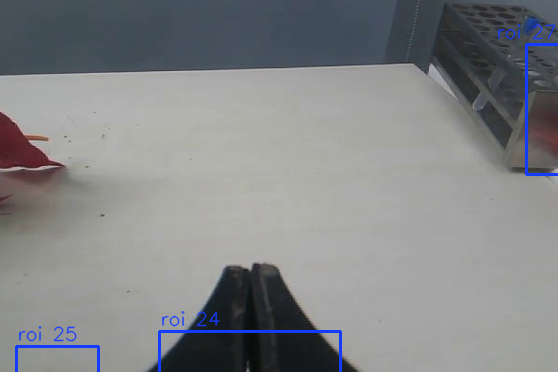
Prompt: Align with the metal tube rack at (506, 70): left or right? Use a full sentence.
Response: Relative to my fingers, the metal tube rack at (506, 70) is on my right.

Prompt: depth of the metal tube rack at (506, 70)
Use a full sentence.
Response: Looking through the camera, the metal tube rack at (506, 70) is about 461mm away.

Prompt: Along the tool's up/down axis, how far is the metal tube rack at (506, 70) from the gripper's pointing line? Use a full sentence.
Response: From the hand camera's perspective, the metal tube rack at (506, 70) is offset from the gripper centerline by 5mm up.

